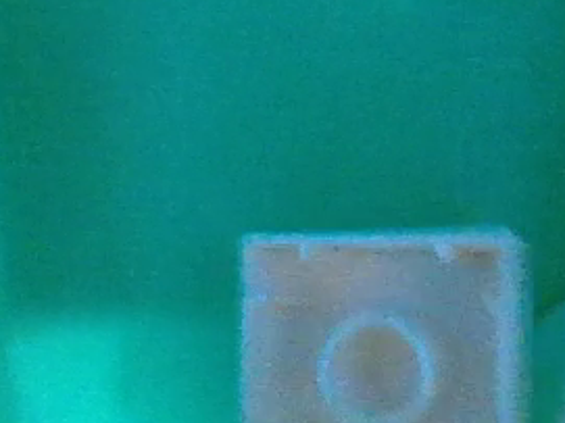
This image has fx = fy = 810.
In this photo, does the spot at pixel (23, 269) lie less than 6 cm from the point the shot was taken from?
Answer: No
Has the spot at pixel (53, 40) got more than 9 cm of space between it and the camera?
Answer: Yes
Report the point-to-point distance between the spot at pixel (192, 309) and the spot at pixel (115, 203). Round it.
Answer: Approx. 2 cm
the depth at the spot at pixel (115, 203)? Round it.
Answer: Approx. 12 cm
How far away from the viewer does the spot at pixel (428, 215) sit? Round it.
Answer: Approx. 12 cm
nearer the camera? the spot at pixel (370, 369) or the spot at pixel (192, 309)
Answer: The spot at pixel (370, 369)
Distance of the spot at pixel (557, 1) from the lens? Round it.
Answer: Approx. 11 cm
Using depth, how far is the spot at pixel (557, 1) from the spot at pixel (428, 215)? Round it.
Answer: Approx. 4 cm
